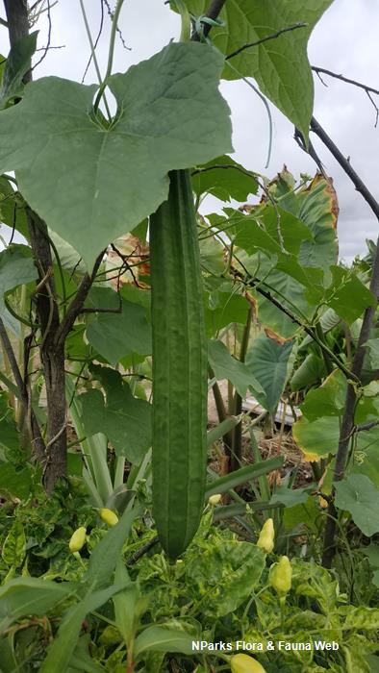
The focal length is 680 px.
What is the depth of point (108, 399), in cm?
82.1
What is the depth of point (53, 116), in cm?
52.5
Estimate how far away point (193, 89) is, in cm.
52.9
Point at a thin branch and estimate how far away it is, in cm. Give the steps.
Position in the image: (294, 319)
Edges: (232, 267), (359, 381)
Span in pixels = √((359 - 232)² + (381 - 267)²) = 171 px
Actual span ≈ 25.9 cm
Depth = focal length · actual span / span in pixels = 680 · 25.9 / 171 = 103.0 cm
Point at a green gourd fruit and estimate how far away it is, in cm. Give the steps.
Position in the image: (178, 366)
Edges: (175, 170), (178, 554)
Span in pixels = √((178 - 175)² + (554 - 170)²) = 384 px
Actual span ≈ 35.6 cm
Depth = focal length · actual span / span in pixels = 680 · 35.6 / 384 = 63.0 cm
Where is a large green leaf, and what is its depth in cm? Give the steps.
Position in the image: (91, 595)
Edges: (49, 672), (132, 510)
Span in pixels = √((132 - 49)² + (672 - 510)²) = 182 px
Actual span ≈ 14.7 cm
Depth = focal length · actual span / span in pixels = 680 · 14.7 / 182 = 54.9 cm
